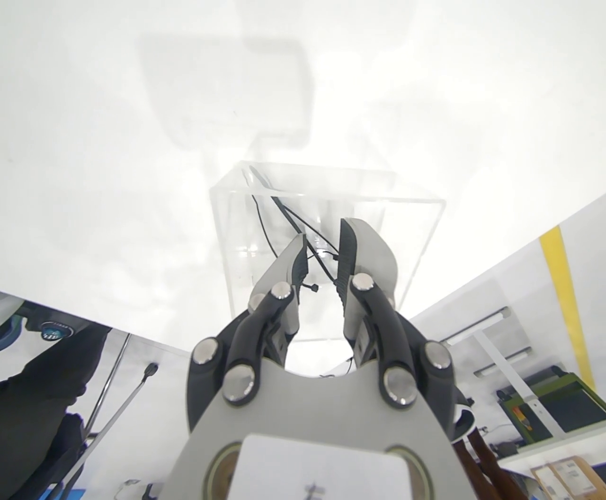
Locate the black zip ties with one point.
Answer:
[284,212]

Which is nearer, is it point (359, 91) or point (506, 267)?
point (359, 91)

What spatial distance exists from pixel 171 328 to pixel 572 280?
1998 mm

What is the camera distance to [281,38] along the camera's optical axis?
8.7cm

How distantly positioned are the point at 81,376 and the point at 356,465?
967mm

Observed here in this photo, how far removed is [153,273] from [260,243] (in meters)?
0.074

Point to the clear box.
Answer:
(378, 198)

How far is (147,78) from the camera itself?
3.49 inches

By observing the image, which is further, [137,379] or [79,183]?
[137,379]

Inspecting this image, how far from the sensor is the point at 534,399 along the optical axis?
43.01 inches

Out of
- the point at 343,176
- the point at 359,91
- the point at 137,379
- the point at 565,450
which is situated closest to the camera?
the point at 359,91

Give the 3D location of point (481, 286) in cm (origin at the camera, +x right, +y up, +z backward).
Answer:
(92.3, -30.4, -121.2)

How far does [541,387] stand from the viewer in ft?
6.193

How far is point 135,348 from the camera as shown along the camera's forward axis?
3.825ft

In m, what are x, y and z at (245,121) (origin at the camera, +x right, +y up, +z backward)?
(-0.036, 0.054, -0.101)

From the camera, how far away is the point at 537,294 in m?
1.313

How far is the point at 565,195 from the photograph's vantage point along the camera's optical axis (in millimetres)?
147

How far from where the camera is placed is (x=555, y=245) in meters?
1.116

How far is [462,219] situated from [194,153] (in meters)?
0.170
